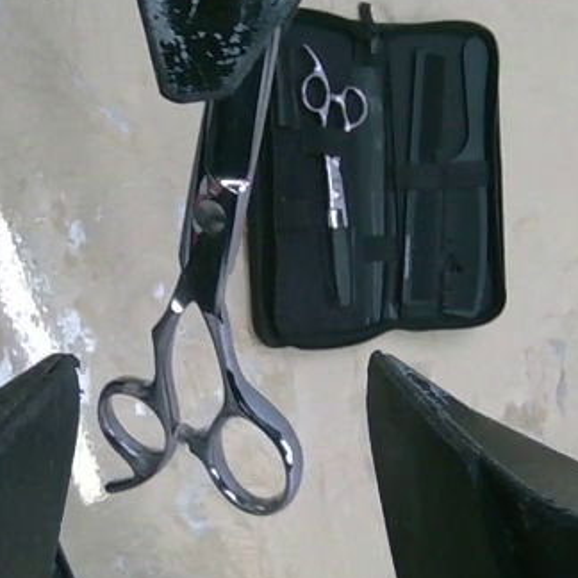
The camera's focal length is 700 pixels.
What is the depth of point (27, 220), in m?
0.38
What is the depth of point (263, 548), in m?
0.46
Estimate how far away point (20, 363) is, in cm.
37.6
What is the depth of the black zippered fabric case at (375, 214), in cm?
49.3
